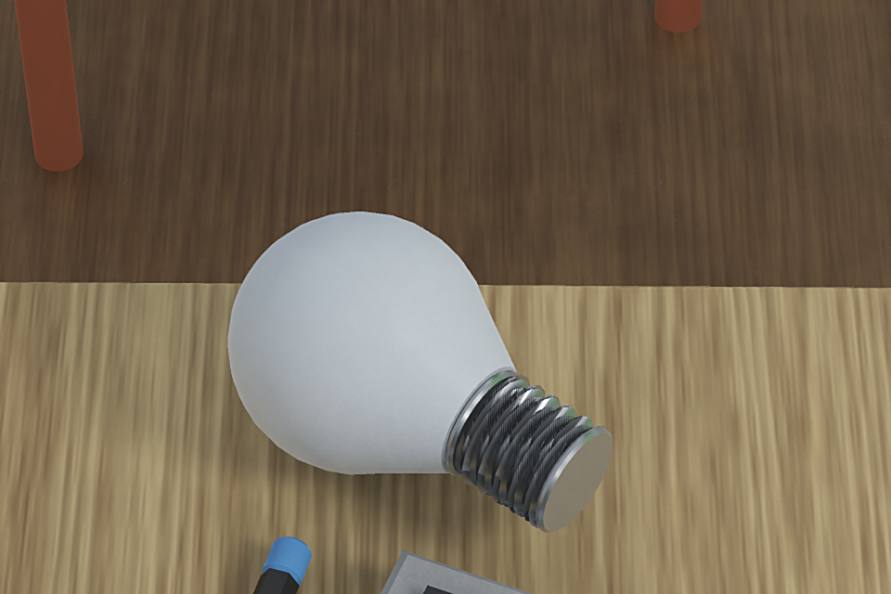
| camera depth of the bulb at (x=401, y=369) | 0.7 m |
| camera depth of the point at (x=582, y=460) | 0.7 m |
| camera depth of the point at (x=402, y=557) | 0.7 m |
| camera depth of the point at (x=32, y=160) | 2.0 m |
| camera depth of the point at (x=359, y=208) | 2.0 m |
